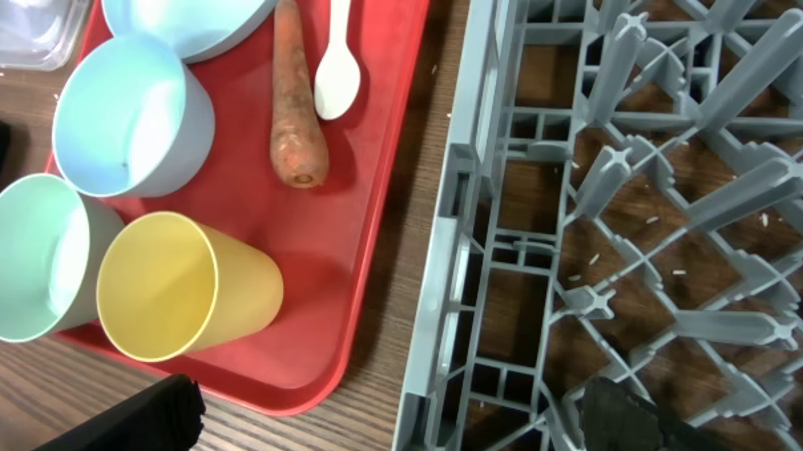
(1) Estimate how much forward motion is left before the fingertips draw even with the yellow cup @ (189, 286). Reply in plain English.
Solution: Along the tool axis, the yellow cup @ (189, 286) sits beyond the tool tip by 163 mm.
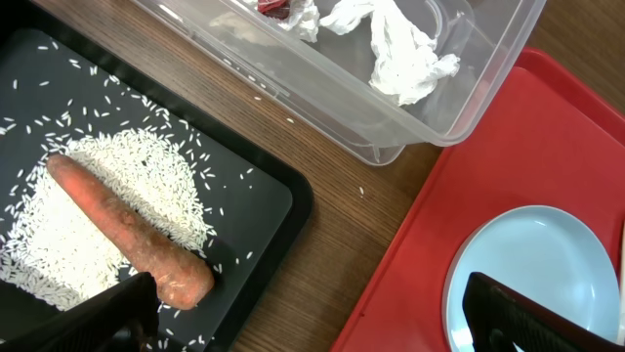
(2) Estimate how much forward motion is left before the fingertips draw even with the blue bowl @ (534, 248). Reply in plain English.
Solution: Along the tool axis, the blue bowl @ (534, 248) sits beyond the tool tip by 173 mm.
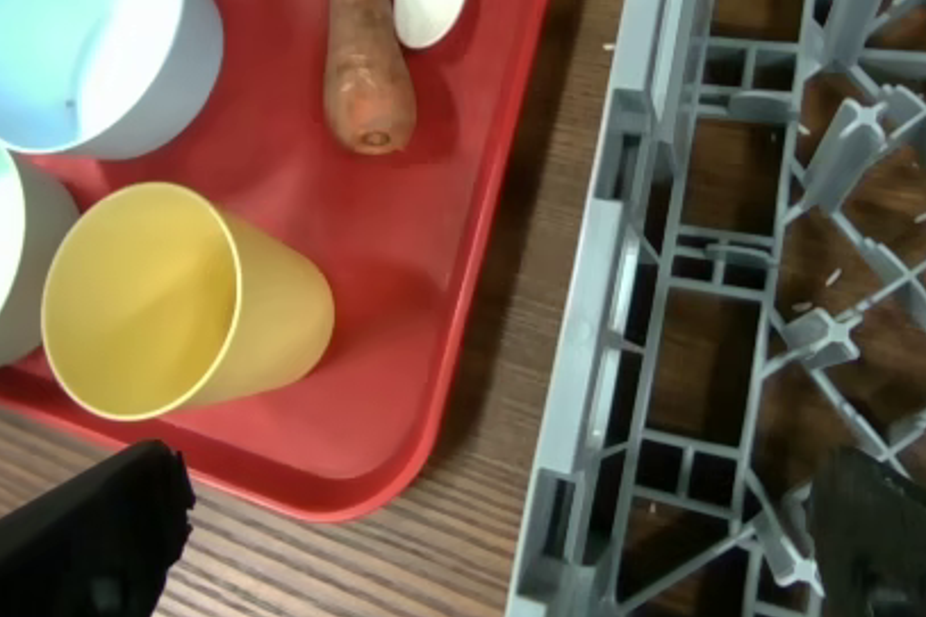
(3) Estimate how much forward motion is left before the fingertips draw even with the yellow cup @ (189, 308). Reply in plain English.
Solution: Along the tool axis, the yellow cup @ (189, 308) sits beyond the tool tip by 177 mm.
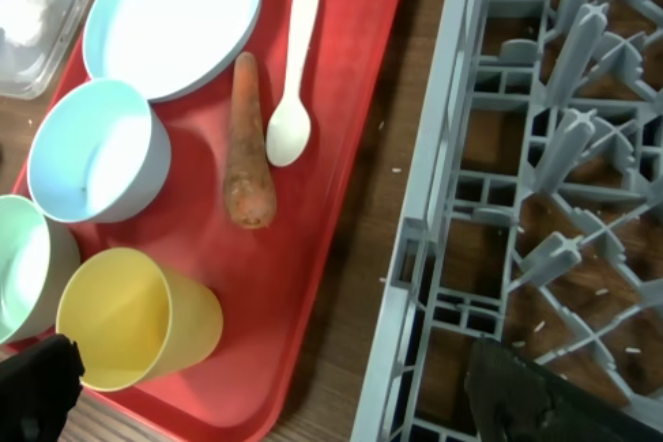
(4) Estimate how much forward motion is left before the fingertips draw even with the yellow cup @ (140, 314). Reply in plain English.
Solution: Along the tool axis, the yellow cup @ (140, 314) sits beyond the tool tip by 165 mm.
